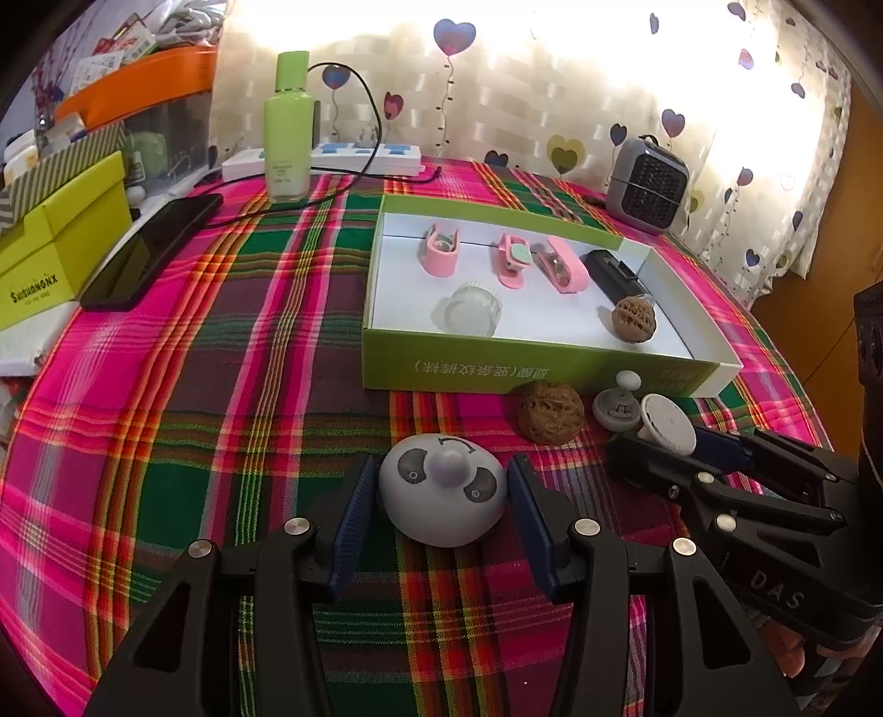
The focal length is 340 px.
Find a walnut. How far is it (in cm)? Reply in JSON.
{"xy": [550, 412], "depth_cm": 13.2}
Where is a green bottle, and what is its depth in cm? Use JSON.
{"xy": [286, 110], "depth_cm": 20.3}
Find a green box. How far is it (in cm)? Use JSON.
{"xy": [406, 352], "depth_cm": 13.1}
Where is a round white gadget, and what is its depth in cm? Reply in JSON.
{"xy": [442, 486], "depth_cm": 10.5}
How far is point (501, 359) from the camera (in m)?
0.138
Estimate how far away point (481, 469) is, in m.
0.111
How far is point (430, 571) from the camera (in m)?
0.104
